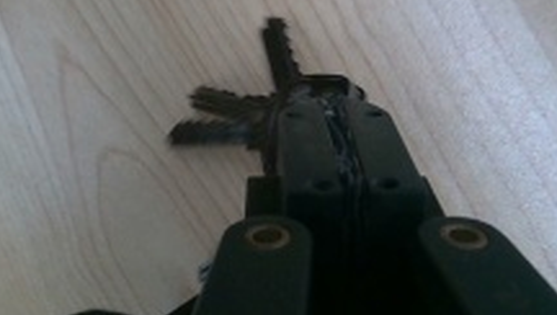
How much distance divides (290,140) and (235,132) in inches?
2.06

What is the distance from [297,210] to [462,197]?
7.2 cm

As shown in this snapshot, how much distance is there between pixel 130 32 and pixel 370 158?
0.089m

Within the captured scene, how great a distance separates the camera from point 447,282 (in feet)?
0.210

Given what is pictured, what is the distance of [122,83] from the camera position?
15.2 centimetres

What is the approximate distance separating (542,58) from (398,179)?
0.075m

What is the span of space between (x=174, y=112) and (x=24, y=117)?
0.043 m

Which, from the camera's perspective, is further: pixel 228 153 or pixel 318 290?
pixel 228 153

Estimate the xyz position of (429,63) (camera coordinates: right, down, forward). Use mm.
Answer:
(38, -24, 140)

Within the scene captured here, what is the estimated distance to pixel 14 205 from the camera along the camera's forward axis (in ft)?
0.517

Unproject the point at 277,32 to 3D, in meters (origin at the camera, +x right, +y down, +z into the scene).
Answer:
(0.000, -0.033, 0.145)

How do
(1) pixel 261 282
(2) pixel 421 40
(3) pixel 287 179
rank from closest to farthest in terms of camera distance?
(1) pixel 261 282, (3) pixel 287 179, (2) pixel 421 40

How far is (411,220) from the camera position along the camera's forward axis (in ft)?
0.267

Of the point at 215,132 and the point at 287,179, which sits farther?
the point at 215,132

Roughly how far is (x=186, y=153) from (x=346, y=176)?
0.230 ft

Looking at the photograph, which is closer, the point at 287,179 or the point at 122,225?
the point at 287,179

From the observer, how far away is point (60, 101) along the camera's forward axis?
154 millimetres

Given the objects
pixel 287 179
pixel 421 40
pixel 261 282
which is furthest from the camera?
pixel 421 40

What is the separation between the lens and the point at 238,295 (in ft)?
0.204

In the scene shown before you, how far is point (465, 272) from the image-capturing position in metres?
0.065

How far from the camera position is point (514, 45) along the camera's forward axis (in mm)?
136

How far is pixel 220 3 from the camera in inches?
5.78

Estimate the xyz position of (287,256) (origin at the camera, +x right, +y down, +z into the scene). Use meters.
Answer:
(0.001, 0.012, 0.069)
